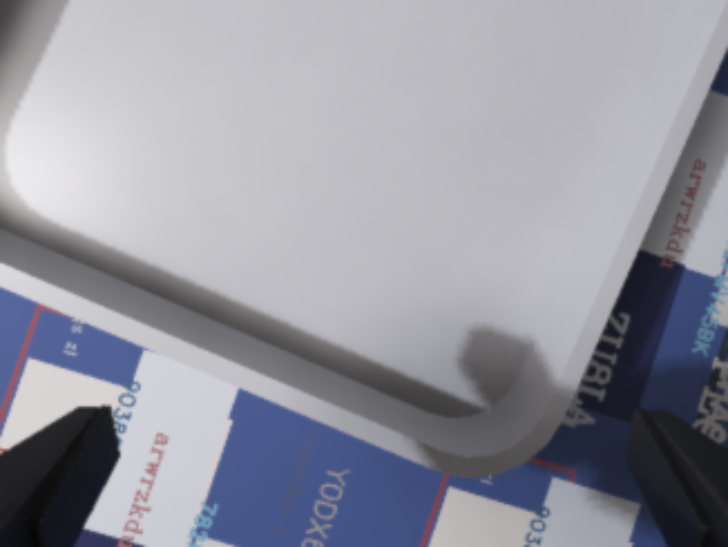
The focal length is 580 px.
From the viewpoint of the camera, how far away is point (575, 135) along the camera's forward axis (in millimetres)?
220

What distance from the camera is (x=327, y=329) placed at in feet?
0.755

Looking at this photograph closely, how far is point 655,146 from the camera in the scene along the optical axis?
19.5cm

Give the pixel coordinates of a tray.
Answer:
[295,48]

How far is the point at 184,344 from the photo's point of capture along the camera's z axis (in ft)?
0.643

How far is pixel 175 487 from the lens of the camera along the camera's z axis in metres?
0.241

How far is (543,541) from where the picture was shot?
0.251 metres

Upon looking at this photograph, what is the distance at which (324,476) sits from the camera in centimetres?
24.3
